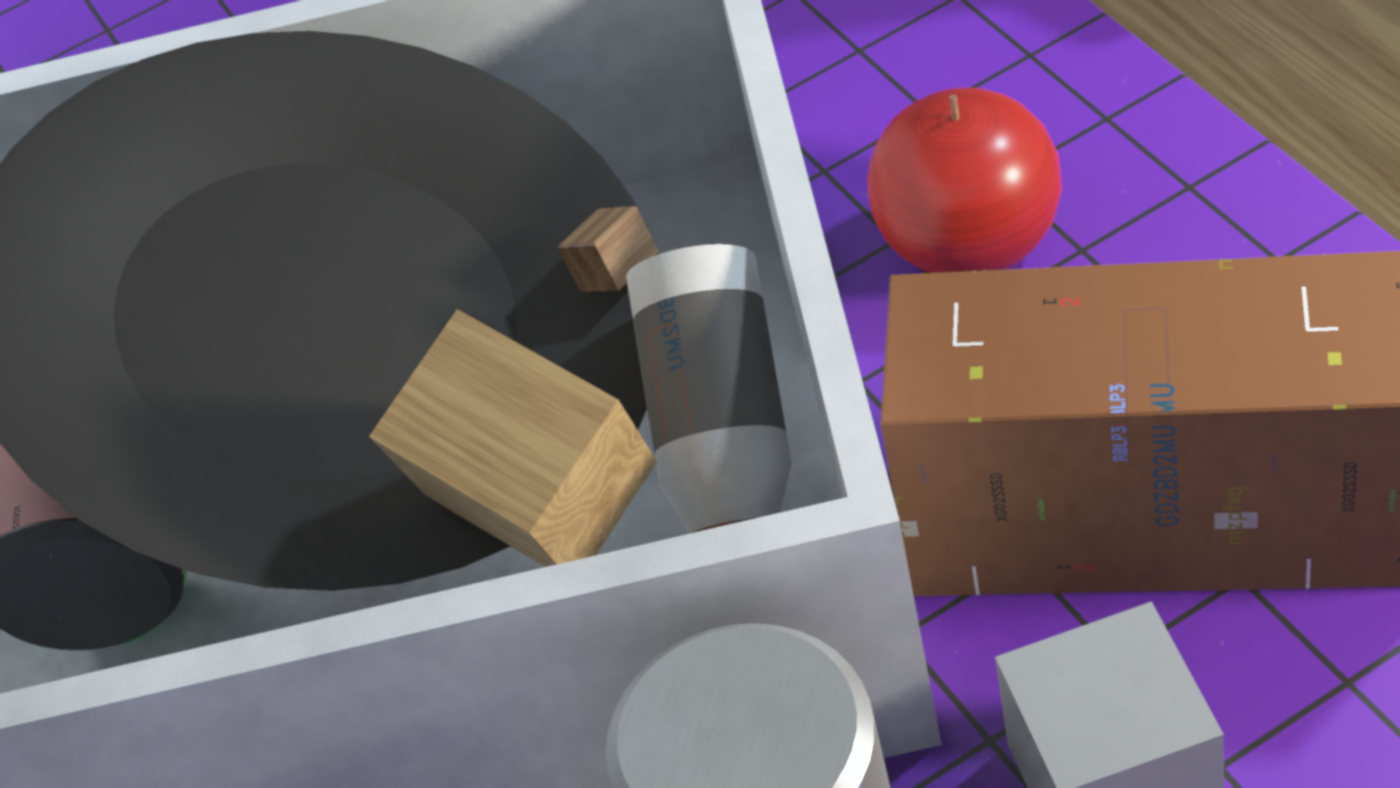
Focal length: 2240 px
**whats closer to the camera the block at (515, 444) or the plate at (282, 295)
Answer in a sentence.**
Of the block at (515, 444) and the plate at (282, 295), the lower depth value goes to the block.

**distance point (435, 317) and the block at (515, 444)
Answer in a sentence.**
The block at (515, 444) lies at a distance from point (435, 317) of about 4.9 inches.

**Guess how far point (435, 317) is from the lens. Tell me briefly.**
The camera is separated from point (435, 317) by 29.9 inches.

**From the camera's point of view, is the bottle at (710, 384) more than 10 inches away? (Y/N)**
Y

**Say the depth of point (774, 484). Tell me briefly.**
Looking through the camera, point (774, 484) is about 27.8 inches away.

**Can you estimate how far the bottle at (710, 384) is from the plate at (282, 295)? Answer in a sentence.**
The distance separating the plate at (282, 295) and the bottle at (710, 384) is roughly 6.1 inches.

